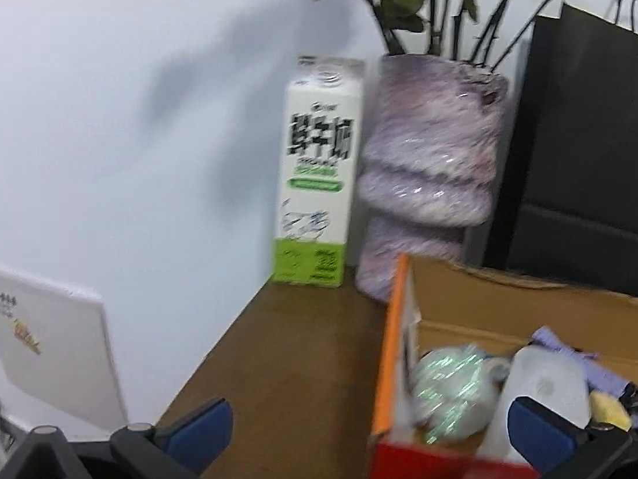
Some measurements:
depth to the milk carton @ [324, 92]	14.7 in
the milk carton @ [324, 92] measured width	2.9 in
